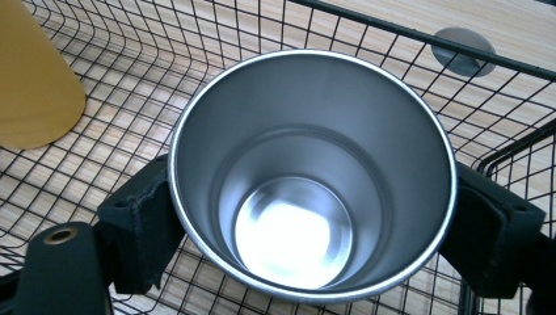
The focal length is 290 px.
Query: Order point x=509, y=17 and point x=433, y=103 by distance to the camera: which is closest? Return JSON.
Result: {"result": "point x=433, y=103"}
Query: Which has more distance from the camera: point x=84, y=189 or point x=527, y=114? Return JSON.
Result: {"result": "point x=527, y=114"}
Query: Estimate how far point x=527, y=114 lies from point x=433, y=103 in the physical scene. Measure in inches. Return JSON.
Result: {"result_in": 2.6}
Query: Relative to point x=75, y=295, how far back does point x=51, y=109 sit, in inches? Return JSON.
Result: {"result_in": 4.2}
